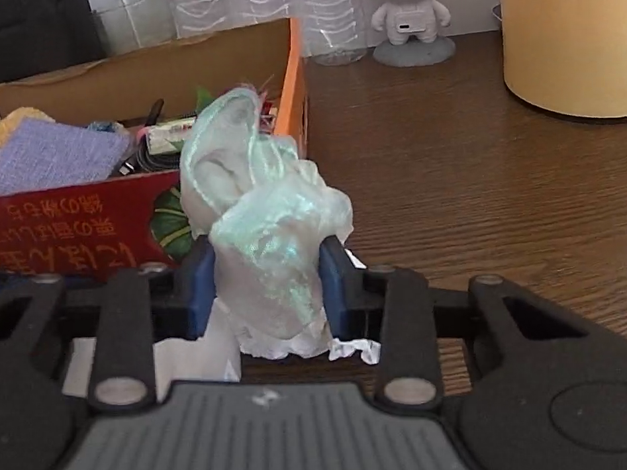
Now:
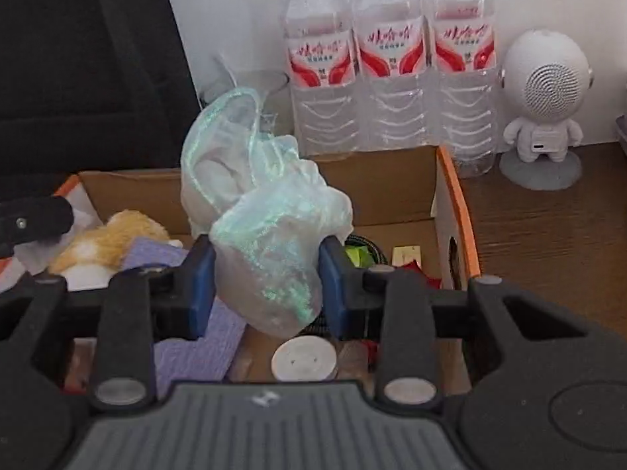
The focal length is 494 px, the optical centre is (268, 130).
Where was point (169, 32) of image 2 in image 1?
out of view
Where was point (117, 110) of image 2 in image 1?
[16, 23]
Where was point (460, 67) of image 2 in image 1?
out of view
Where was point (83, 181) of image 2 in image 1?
out of view
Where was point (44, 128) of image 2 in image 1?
out of view
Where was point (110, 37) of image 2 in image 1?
out of view
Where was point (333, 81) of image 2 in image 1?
out of view
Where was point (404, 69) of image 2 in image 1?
out of view
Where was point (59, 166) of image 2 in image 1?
out of view
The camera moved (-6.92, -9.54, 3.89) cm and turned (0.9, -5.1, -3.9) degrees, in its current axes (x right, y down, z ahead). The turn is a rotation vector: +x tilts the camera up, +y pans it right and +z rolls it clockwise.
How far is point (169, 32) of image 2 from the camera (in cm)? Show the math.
In image 1: out of view, so can't triangulate
Depth by eye: about 47.0 cm
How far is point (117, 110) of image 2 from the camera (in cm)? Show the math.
In image 1: (16, 23)
Lens distortion: too large to triangulate
Depth by eye: about 41.2 cm
